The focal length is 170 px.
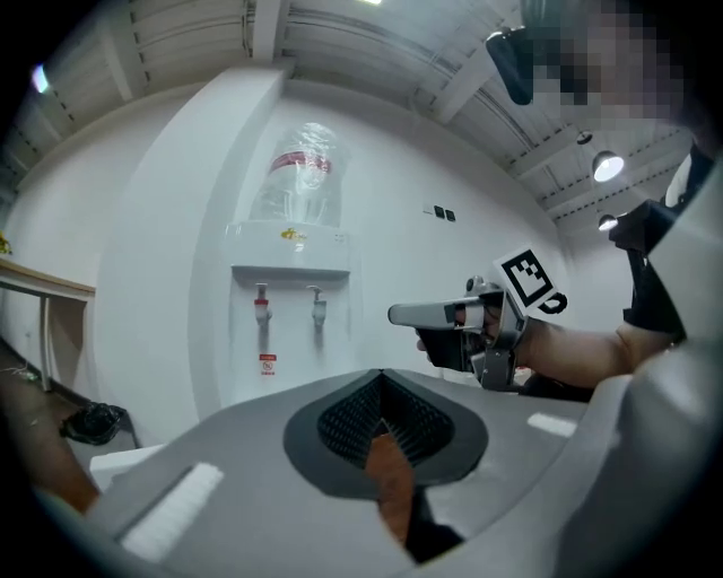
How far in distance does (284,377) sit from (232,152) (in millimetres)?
907

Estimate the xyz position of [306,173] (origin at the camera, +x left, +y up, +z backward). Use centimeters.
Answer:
(16.2, 32.2, -41.3)

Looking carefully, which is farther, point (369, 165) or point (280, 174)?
point (369, 165)

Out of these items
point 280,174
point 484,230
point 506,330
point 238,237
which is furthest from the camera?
point 484,230

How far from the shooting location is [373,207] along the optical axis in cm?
100.4

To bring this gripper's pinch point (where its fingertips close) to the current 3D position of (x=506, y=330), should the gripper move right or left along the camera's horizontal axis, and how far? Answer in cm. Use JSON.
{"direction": "right", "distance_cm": 13.1}

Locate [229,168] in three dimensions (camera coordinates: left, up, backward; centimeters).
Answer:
(58.5, 52.0, -53.7)

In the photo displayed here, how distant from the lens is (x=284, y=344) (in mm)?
330

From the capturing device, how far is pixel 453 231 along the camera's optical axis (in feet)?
4.07

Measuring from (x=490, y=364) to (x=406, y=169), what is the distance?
147.1cm

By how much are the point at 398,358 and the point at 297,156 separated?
989mm

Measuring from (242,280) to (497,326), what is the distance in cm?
43.4

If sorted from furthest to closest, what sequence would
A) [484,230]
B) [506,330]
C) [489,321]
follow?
[484,230]
[489,321]
[506,330]

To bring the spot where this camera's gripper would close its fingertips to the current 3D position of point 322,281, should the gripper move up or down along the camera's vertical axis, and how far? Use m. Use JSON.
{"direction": "up", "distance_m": 0.068}

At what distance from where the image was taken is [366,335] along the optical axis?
2.783 ft

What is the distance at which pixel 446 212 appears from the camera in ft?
4.12

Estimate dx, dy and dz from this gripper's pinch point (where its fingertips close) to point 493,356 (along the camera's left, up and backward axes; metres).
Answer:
(-0.130, -0.020, -0.041)

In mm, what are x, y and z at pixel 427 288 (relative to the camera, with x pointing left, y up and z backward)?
(-400, -3, -1042)

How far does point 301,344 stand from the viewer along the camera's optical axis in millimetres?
344

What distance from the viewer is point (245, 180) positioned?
0.73 metres

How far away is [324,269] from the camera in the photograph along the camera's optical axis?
0.35 metres

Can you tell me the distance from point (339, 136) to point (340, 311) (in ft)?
4.48

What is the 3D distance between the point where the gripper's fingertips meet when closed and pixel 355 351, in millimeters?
260

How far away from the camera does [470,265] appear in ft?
4.08

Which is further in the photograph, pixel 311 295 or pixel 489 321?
pixel 311 295

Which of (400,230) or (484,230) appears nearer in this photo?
(400,230)

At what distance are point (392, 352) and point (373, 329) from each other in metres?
0.17
